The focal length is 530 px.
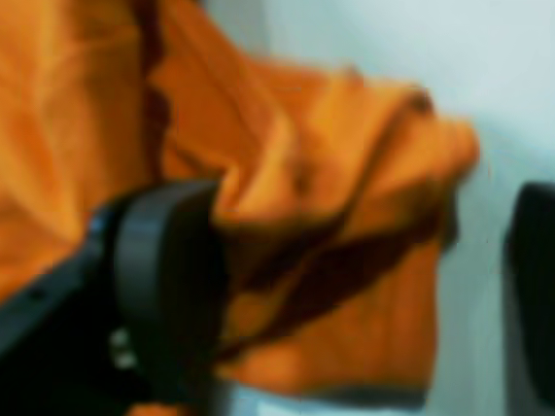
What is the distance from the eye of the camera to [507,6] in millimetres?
128

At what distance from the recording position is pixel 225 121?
0.136 meters

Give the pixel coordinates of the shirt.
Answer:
(324, 241)

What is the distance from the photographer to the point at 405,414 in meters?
0.139

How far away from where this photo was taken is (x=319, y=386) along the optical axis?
140 millimetres

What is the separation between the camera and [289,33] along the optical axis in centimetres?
15.4

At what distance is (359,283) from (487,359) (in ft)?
0.128

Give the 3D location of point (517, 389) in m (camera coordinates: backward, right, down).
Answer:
(-0.126, 0.061, 0.046)

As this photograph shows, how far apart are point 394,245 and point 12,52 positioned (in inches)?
3.96

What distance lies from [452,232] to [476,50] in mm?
46

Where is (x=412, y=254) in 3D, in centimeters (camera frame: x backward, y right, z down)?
(-13.5, 3.5, 1.2)

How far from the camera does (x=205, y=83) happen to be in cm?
14.1

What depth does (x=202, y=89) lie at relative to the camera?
14.0 cm

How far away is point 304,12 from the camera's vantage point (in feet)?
0.499

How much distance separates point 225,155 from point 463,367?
0.082 meters
